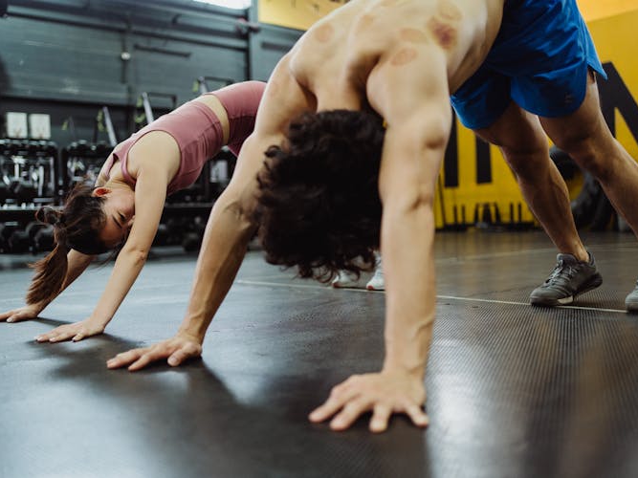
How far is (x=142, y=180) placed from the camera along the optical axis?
1791mm

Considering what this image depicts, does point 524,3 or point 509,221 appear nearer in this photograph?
point 524,3

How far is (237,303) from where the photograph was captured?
2.12m

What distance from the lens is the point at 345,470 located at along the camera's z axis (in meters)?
0.70

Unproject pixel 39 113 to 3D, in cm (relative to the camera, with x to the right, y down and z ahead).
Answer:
(-327, -147, 710)

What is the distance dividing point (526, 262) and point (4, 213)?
11.8 feet

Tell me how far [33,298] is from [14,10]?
6.28 m

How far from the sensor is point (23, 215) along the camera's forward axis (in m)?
4.47

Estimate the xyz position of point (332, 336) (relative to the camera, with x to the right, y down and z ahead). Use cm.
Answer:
(3, 23, 147)

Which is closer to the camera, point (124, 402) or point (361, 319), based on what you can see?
point (124, 402)

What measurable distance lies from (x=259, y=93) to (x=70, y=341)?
3.96 feet

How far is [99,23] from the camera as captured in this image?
24.5ft

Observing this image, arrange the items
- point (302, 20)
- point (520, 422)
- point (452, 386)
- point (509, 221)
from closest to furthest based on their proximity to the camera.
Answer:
point (520, 422)
point (452, 386)
point (509, 221)
point (302, 20)

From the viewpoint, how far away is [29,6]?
7.00 metres

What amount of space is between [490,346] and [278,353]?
453mm

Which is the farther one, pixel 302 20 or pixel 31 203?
pixel 302 20

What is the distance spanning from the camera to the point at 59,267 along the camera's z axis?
181 centimetres

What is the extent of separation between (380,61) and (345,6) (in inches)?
9.6

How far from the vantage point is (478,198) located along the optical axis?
26.0ft

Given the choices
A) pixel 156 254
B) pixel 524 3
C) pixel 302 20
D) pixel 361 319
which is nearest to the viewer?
pixel 524 3

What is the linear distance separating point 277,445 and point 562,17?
1.15m

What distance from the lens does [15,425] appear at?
89 centimetres

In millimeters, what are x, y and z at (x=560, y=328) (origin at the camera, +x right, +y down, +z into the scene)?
(584, 217, 1485)
